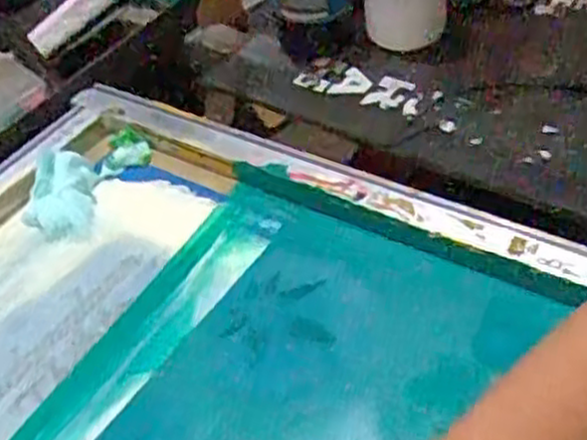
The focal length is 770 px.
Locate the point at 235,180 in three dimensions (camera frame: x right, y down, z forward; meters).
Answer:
(-0.056, -0.038, 0.753)

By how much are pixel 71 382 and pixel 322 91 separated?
16.61 inches

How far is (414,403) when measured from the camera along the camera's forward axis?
56.0cm

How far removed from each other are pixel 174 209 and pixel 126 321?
13.2 centimetres

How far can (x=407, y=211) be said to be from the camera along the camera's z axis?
66.3 centimetres

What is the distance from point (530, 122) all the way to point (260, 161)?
0.921 ft

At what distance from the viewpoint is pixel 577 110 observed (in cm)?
76.0

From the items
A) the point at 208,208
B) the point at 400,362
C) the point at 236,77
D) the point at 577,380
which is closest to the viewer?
the point at 577,380

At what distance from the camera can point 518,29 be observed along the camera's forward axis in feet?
2.736

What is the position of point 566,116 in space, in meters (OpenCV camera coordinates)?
(0.275, -0.104, 0.765)

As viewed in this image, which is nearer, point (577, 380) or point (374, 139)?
point (577, 380)

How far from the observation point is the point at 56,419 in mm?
609

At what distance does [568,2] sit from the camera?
2.919 ft

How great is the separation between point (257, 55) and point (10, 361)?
451 millimetres

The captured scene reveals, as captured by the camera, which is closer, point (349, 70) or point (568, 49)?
point (568, 49)

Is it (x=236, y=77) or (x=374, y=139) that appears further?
(x=236, y=77)

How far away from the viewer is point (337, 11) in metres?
0.907

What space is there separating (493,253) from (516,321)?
63 mm

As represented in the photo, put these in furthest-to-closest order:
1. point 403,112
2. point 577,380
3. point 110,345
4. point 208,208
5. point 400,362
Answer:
point 403,112
point 208,208
point 110,345
point 400,362
point 577,380

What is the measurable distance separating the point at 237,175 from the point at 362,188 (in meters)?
0.132

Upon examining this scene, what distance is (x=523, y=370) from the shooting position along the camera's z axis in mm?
449

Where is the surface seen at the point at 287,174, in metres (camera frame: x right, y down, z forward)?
(-0.006, -0.042, 0.723)

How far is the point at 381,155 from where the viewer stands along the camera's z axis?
0.822 m
